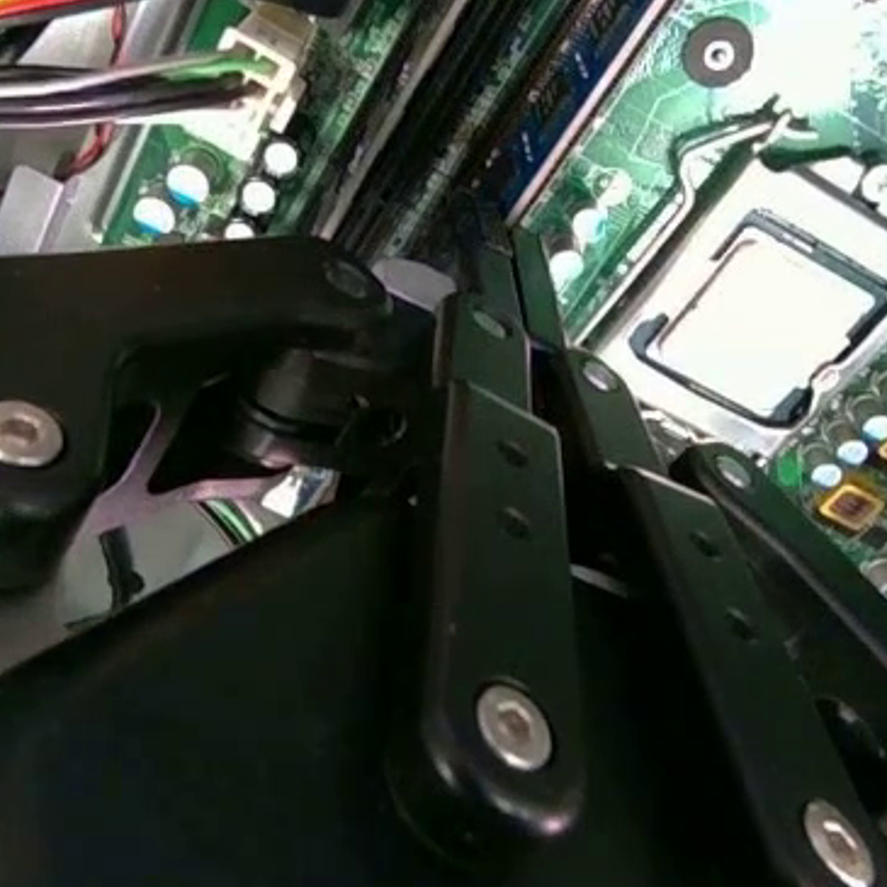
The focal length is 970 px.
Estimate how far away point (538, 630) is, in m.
0.073
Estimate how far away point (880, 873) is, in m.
0.066
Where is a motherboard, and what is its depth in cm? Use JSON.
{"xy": [820, 88], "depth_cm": 16.5}
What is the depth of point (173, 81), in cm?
13.7
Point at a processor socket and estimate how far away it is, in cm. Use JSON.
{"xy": [783, 280], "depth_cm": 17.9}
